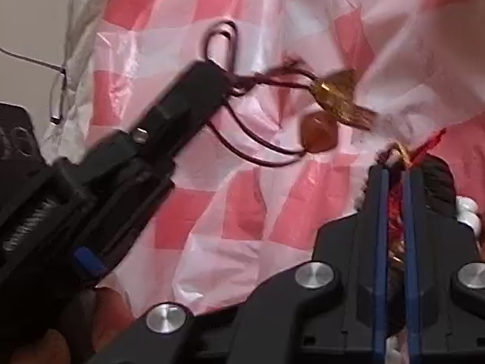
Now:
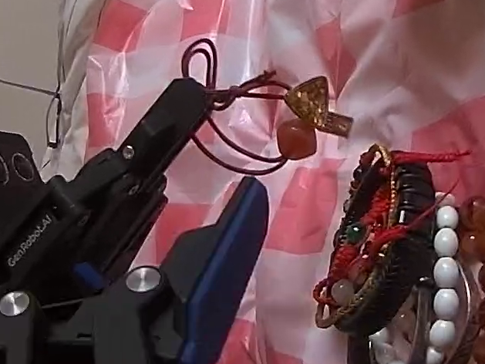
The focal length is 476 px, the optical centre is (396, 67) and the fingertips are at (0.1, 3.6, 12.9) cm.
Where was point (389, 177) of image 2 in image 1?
[409, 178]
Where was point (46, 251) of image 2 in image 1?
[47, 235]
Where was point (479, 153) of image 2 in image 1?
out of view
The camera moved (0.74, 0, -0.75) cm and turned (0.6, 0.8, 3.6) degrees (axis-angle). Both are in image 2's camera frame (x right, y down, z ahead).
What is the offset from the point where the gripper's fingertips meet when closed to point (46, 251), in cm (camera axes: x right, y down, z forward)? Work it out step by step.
In image 1: (47, 235)
Lens distortion: too large to triangulate
Estimated depth ≈ 12.0 cm
Right of the camera ≈ -11.9 cm
Down from the camera ≈ 6.2 cm
Offset = (right, down, depth) - fingertips = (-11.9, 6.2, 12.0) - (0.1, 3.6, 12.9) = (-12.0, 2.6, -0.9) cm
Between the fingers? no
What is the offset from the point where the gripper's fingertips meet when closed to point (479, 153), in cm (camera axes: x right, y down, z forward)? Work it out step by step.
In image 1: out of view, so can't triangulate
Estimated depth ≈ 16.4 cm
Right of the camera = (x - centre x) * depth / focal length = (479 - 396) * 16.4 / 476 = 2.9 cm
Down from the camera = (y - centre y) * depth / focal length = (153 - 67) * 16.4 / 476 = 3.0 cm
Offset = (right, down, depth) - fingertips = (2.9, 3.0, 16.4) - (0.1, 3.6, 12.9) = (2.8, -0.6, 3.5) cm
Between the fingers? no
